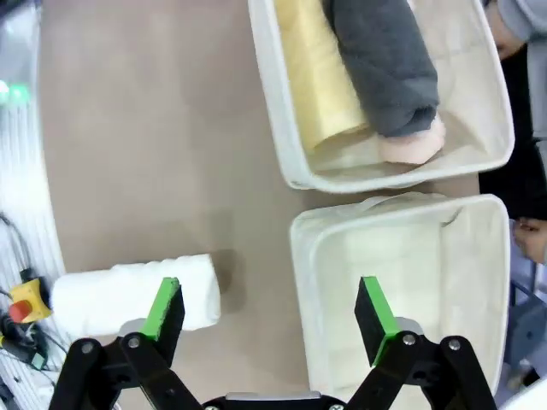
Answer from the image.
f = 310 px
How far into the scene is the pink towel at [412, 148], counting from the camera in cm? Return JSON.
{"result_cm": 29.5}
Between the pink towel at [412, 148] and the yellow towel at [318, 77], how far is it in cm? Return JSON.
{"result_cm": 12.0}
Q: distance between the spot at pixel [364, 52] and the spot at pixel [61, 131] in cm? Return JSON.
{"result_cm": 38.1}
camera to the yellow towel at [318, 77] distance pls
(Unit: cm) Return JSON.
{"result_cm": 27.4}
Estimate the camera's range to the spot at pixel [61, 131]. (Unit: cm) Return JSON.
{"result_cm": 34.1}
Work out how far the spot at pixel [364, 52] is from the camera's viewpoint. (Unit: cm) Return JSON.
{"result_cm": 23.2}
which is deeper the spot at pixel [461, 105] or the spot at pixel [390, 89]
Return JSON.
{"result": "spot at pixel [461, 105]"}
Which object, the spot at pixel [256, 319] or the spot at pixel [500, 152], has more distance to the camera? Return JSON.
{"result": "spot at pixel [256, 319]"}
